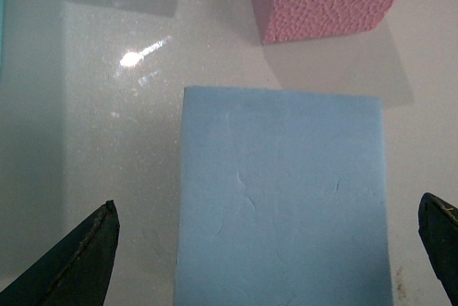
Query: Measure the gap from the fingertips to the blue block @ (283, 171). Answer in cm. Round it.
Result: About 1 cm
